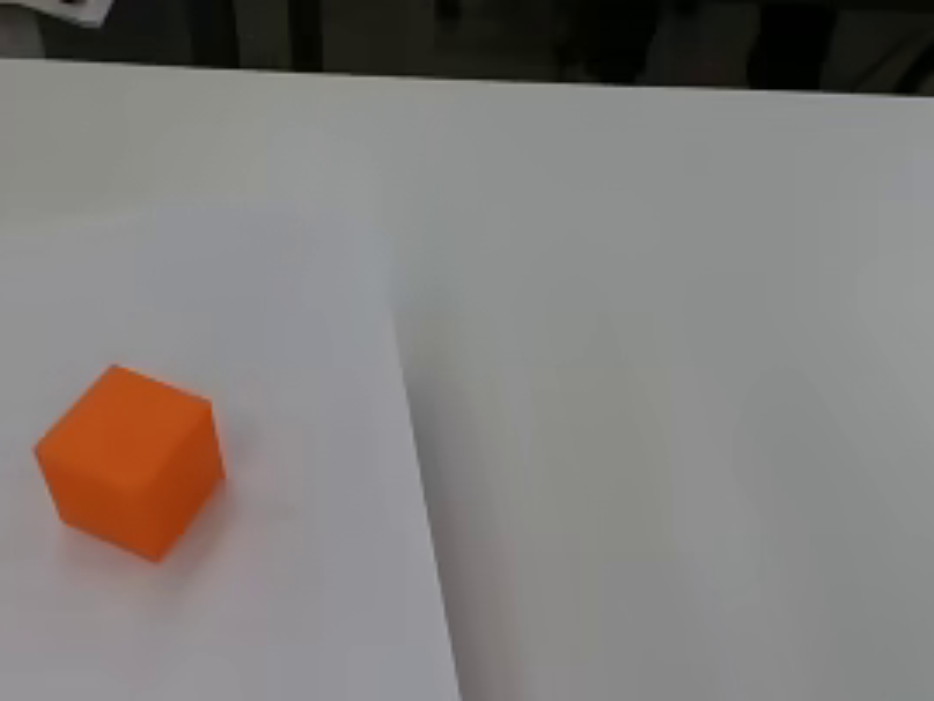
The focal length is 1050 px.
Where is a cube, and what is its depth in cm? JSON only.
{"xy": [130, 459], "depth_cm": 32.9}
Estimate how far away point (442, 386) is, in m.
0.52
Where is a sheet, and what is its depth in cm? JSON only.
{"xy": [258, 615], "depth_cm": 33.3}
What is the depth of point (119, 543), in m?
0.35
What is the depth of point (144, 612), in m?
0.34
